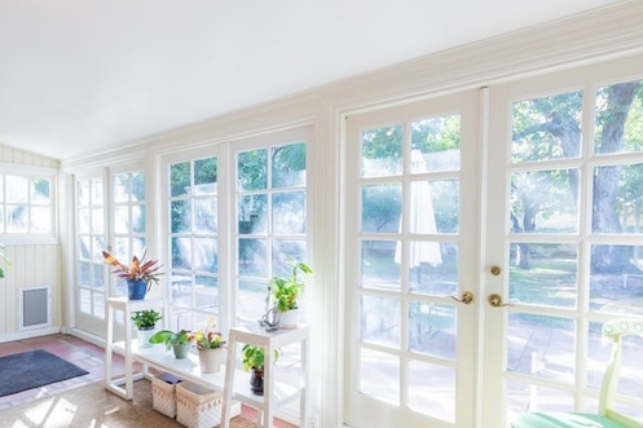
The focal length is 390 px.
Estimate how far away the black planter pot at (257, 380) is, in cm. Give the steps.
Endpoints: (256, 369), (256, 395)
Actual size ≈ 14.2 cm
Size in the image = 395 - 369 = 26 px
Distance from the camera = focal length * actual size / size in the image = 390 * 14.2 / 26 = 213.0 cm
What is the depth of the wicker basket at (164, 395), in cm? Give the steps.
Endpoints: (165, 372), (162, 414)
Actual size ≈ 27.2 cm
Size in the image = sqrt((165 - 162)^2 + (414 - 372)^2) = 42 px
Distance from the camera = focal length * actual size / size in the image = 390 * 27.2 / 42 = 252.6 cm
